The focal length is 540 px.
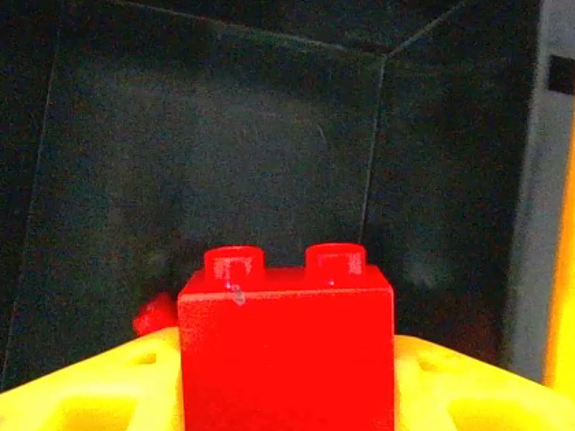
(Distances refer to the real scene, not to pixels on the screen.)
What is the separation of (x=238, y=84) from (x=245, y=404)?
106mm

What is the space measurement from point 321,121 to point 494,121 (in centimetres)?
6.7

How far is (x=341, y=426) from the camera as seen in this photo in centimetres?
8.1

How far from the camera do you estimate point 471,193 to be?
0.369ft

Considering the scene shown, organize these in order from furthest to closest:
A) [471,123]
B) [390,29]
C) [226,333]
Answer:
[390,29] > [471,123] > [226,333]

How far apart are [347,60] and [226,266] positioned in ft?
0.351

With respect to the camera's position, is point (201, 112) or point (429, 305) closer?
point (429, 305)

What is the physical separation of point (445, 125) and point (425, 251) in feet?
0.101

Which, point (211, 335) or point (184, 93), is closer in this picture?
point (211, 335)

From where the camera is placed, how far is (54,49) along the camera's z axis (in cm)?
14.8

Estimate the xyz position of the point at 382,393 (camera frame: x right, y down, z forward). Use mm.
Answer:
(14, 26, 80)

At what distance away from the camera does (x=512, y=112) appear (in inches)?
4.01

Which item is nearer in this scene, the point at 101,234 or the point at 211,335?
the point at 211,335

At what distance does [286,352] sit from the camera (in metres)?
0.078

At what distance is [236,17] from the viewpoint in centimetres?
15.5

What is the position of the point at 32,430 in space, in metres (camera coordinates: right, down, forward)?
(-0.031, 0.026, 0.065)

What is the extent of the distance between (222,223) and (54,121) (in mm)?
56

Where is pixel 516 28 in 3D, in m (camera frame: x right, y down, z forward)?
(0.045, -0.037, 0.103)

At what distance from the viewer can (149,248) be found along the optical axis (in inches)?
6.11

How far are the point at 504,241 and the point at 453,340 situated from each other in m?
0.025

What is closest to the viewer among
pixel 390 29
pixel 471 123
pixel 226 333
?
pixel 226 333

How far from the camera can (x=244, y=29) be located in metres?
0.160

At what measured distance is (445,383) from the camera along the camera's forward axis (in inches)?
2.92
